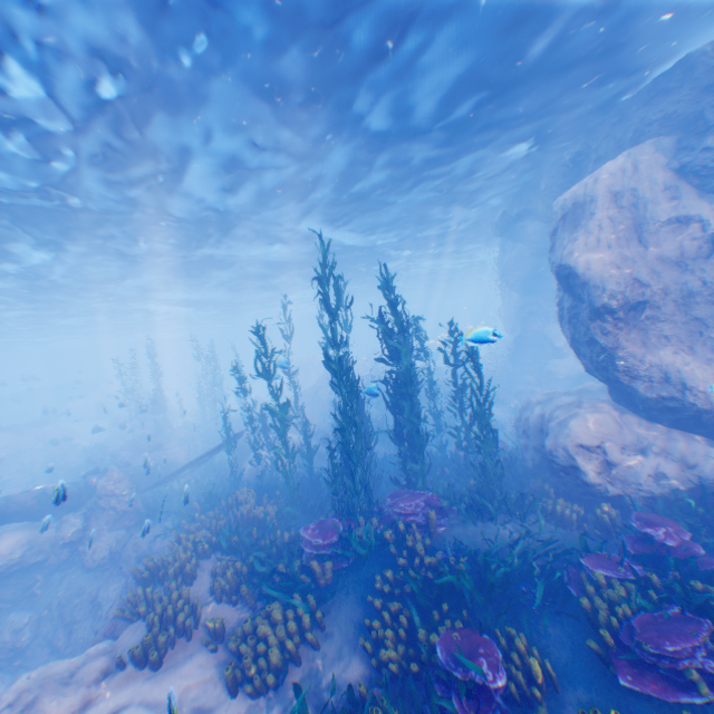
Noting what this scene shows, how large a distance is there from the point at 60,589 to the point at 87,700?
948 cm

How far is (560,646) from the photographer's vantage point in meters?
5.87

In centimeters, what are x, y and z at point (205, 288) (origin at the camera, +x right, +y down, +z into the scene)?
(-1323, -600, 3123)

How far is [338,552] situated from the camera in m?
8.36

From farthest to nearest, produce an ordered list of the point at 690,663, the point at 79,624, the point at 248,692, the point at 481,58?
the point at 79,624 → the point at 481,58 → the point at 248,692 → the point at 690,663

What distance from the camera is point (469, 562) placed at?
7.57 metres

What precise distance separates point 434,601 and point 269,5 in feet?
39.8

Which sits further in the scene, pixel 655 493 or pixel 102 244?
pixel 102 244

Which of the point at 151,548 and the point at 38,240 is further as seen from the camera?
the point at 38,240

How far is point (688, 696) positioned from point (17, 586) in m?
19.3

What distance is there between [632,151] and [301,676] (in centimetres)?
1628

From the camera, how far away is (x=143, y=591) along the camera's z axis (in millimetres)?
8328

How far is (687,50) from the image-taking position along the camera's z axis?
10.1m

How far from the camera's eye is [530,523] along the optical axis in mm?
8641

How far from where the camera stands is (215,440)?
25953 mm

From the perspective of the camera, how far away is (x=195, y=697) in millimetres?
6250

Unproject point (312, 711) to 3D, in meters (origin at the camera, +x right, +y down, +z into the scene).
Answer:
(-0.74, 5.97, 6.02)

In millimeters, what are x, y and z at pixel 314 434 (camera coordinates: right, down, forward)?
(-2865, 5172, 23812)

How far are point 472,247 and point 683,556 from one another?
90.1 ft

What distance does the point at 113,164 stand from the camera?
11.5 m

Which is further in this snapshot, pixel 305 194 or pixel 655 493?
pixel 305 194

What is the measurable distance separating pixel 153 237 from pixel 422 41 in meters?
15.2

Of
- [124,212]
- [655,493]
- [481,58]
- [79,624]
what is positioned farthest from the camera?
[124,212]
